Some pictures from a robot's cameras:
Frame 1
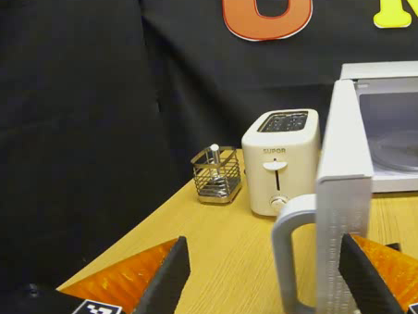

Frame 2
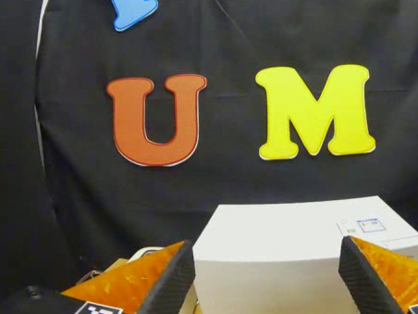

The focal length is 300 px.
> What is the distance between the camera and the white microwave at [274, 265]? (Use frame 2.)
42.0 cm
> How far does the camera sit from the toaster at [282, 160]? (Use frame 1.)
43.0 cm
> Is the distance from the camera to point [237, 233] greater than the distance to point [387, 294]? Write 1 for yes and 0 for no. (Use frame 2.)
1
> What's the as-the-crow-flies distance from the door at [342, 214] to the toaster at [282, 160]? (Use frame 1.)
30.0 cm
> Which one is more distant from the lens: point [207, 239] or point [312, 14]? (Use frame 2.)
point [312, 14]
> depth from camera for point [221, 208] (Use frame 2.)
68.0 cm
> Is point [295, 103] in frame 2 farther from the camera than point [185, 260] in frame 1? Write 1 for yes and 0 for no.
1
